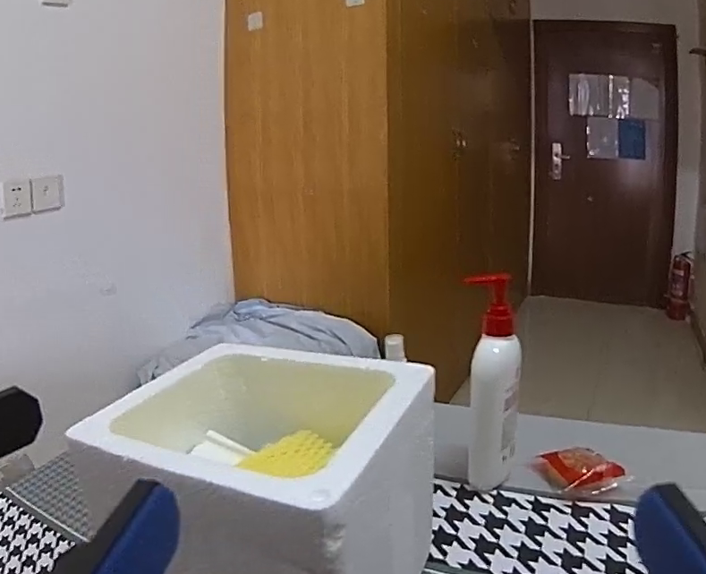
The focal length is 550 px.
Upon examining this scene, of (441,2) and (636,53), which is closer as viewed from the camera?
(441,2)

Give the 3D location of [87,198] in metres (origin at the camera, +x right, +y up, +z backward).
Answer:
(-0.696, 0.238, -1.302)

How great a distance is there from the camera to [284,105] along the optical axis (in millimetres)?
1640

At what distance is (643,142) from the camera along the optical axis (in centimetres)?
331.0

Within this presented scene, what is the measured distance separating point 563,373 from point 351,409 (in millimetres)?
2422

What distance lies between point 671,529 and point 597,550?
0.363 m

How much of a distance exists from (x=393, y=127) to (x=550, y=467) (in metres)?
1.248

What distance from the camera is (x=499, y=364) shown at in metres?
0.452

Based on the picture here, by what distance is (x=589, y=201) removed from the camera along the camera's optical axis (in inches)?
141.19

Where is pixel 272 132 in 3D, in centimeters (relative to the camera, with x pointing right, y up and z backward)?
(-25.9, 48.8, -168.2)

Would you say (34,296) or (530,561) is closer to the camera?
(530,561)

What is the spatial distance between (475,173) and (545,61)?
1759mm

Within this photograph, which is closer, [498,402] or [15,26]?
[498,402]

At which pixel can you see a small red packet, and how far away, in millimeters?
(582, 468), 453 millimeters

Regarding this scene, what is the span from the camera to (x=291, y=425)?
406mm

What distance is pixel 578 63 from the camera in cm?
339.6

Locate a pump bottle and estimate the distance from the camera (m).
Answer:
[495, 399], 0.453 m

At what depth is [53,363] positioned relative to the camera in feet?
4.054

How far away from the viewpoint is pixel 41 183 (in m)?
1.169
